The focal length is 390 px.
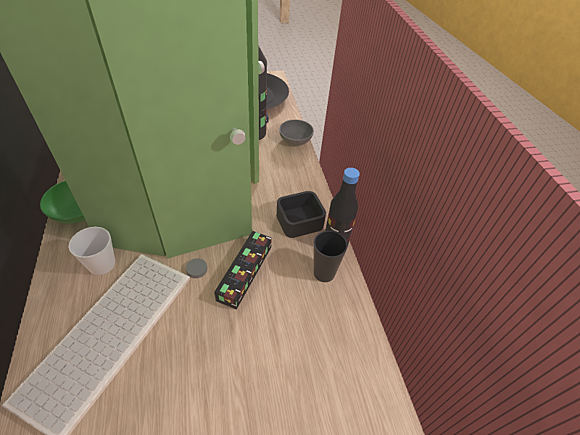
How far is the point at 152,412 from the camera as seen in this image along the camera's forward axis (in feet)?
2.231

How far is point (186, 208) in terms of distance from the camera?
80.1 cm

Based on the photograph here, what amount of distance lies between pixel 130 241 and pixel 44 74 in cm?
39.7

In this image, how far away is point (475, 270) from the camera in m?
0.806

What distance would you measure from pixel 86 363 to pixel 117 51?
1.772 ft

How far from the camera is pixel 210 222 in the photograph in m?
0.861

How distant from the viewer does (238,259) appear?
85.4cm

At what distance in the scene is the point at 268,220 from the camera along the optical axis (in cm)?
98.7

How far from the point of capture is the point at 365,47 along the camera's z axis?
1.210 metres

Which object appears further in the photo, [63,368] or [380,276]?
[380,276]

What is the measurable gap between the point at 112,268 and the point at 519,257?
0.815 metres

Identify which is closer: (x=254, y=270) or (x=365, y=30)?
(x=254, y=270)

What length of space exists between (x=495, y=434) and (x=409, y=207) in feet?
1.781

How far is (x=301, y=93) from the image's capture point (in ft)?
8.879

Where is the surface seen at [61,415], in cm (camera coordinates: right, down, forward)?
(-38.3, 33.2, 65.6)

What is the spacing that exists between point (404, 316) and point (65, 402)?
87.7 centimetres

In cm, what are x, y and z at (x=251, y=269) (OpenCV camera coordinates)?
(-8.2, 11.1, 84.0)

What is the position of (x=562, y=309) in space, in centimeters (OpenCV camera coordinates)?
(42.2, 14.3, 60.8)

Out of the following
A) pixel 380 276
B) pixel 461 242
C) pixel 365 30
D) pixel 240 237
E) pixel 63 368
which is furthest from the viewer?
pixel 380 276

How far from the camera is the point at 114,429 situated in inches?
25.95

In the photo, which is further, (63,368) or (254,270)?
(254,270)

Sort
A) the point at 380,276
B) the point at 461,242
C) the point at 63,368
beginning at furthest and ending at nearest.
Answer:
the point at 380,276
the point at 461,242
the point at 63,368

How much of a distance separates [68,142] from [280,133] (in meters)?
0.612
